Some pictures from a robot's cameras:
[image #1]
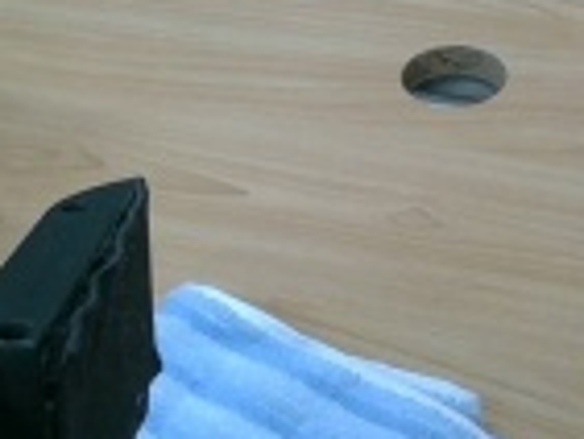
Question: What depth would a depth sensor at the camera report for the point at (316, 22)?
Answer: 18.5 in

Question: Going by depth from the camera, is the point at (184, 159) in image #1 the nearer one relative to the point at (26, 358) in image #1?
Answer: No

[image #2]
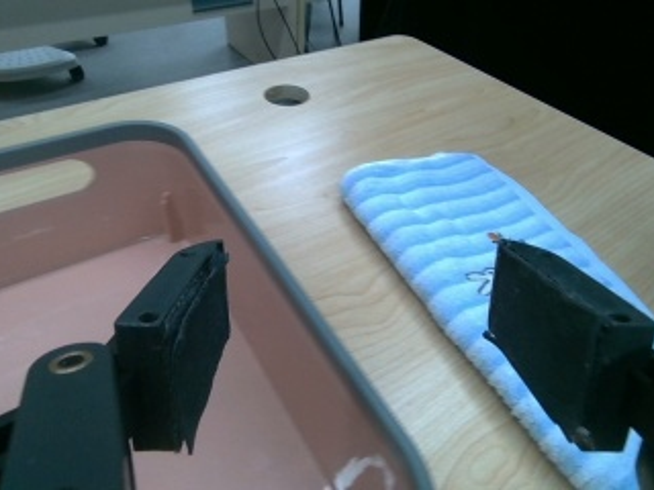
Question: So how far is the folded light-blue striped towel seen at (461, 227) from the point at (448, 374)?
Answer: 4.3 in

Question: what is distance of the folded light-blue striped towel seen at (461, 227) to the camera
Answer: 12.4 in

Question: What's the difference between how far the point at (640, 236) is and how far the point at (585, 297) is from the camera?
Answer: 10.9 in

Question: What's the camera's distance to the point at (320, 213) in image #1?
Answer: 14.4 in

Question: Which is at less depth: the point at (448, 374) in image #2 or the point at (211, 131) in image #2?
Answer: The point at (448, 374) in image #2

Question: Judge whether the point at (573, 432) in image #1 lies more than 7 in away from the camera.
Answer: Yes

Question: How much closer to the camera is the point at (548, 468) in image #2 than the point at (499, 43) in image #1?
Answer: 8.5 in

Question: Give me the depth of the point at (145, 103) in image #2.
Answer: 17.6 in

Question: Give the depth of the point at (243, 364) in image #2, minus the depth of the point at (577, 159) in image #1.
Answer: -4.9 in

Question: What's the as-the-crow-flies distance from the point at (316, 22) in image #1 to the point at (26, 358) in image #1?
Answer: 16.5 in

